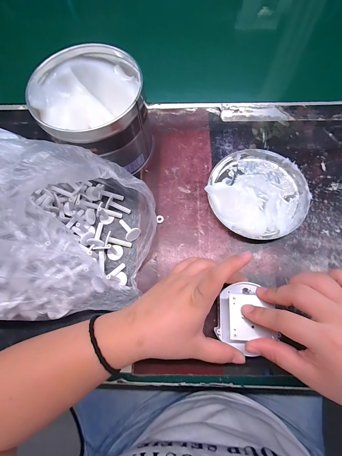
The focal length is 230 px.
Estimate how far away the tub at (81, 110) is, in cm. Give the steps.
Edge pixels: (111, 45), (111, 161)
Actual size ≈ 15.1 cm
Size in pixels = 161 - 45 = 116 px
Depth = focal length × actual size / size in pixels = 230 × 15.1 / 116 = 29.9 cm
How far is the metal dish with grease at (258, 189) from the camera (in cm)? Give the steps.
Edge pixels: (207, 196), (311, 196)
Actual size ≈ 13.7 cm
Size in pixels = 311 - 207 = 104 px
Depth = focal length × actual size / size in pixels = 230 × 13.7 / 104 = 30.3 cm
